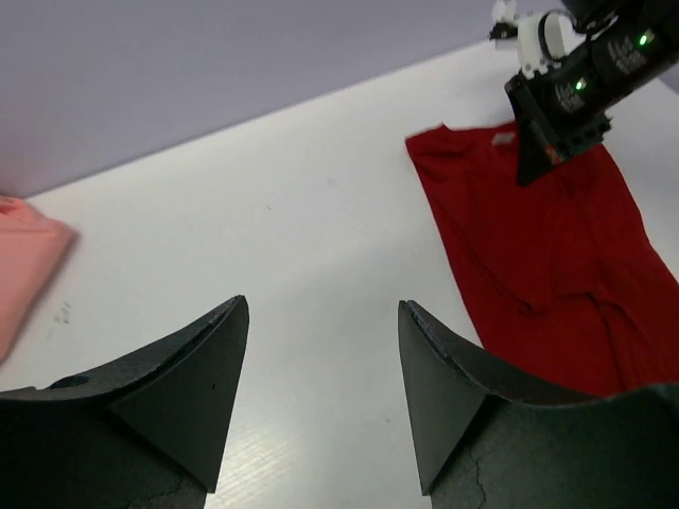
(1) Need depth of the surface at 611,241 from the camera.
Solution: The estimated depth of the surface at 611,241 from the camera is 45.8 cm.
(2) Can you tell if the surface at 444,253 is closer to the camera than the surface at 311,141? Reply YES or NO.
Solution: YES
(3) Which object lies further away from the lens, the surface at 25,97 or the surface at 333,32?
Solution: Of the surface at 25,97 and the surface at 333,32, the one with the larger depth is the surface at 333,32.
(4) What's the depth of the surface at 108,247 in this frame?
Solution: The camera is separated from the surface at 108,247 by 46.9 cm.
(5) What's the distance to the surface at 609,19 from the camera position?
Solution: In this image, the depth of the surface at 609,19 is roughly 32.4 cm.
